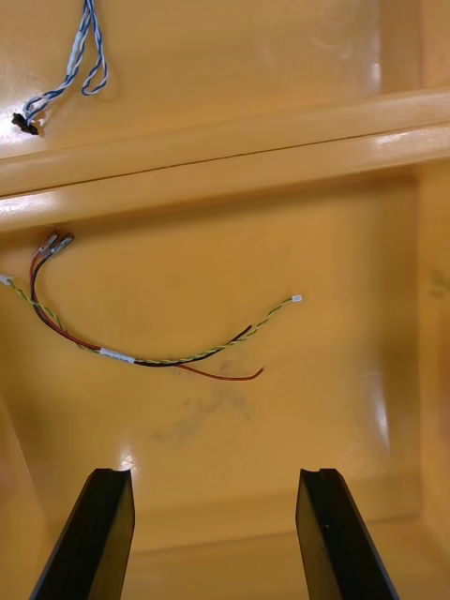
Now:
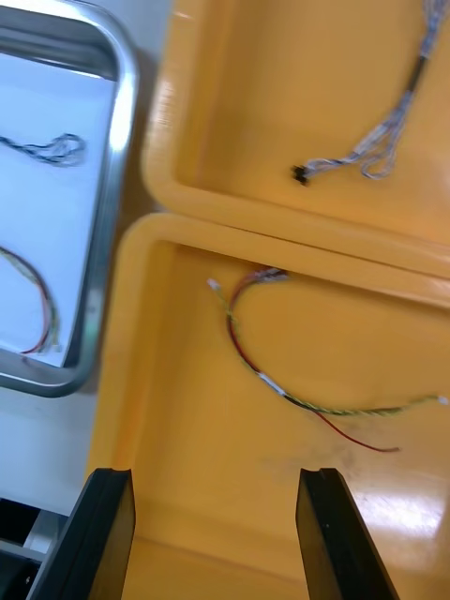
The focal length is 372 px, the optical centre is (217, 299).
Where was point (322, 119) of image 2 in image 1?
[16, 52]
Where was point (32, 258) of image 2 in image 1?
out of view
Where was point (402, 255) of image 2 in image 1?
[111, 159]
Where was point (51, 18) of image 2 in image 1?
out of view
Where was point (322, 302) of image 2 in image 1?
[122, 249]
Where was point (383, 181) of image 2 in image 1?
[116, 93]
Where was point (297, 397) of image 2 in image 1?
[151, 359]
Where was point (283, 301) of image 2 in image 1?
[83, 265]
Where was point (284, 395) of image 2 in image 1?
[136, 362]
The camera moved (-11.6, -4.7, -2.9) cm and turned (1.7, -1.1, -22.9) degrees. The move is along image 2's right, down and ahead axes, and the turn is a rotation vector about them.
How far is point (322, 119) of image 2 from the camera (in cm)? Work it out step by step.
Same point in image 1: (16, 52)
Lens distortion: small
Without the rotation = (16, 52) rotated by (-1.7, 1.1, 22.9) degrees = (135, 14)
Shift in x = 135 - 322 = -187 px
Pixels from centre = 135 - 217 = -82 px
Depth = (focal length × move right - pixels from centre × move ahead) / shift = (372 × (-11.6) - (-82) × (-2.9)) / (-187) = (-4315.2 - 237.8) / (-187) = -4553 / (-187) = 24.3 cm
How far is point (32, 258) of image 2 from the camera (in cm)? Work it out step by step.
Same point in image 1: out of view, so can't triangulate
Estimated depth ≈ 27.7 cm
